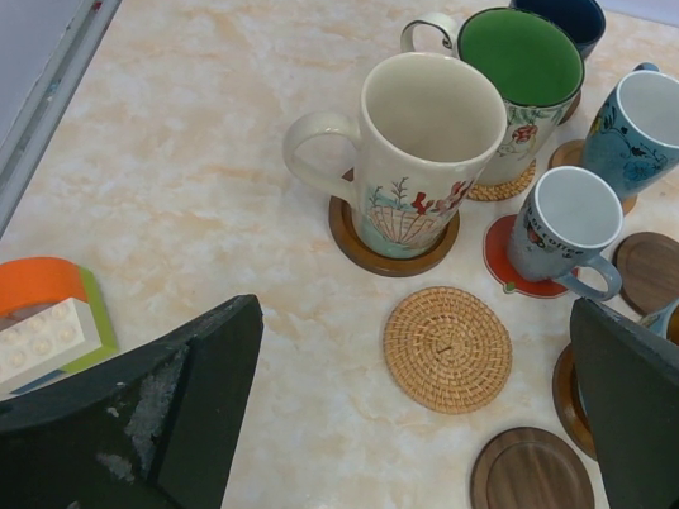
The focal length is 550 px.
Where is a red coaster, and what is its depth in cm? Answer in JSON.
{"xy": [495, 252], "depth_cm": 46.5}
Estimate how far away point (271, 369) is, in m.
0.387
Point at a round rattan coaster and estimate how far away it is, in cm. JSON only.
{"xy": [446, 347], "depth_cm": 41.5}
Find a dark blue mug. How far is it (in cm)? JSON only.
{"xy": [560, 6], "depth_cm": 51.9}
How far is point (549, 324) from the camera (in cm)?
44.7
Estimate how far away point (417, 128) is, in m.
0.397
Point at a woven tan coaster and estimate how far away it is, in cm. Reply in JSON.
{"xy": [502, 189], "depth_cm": 49.6}
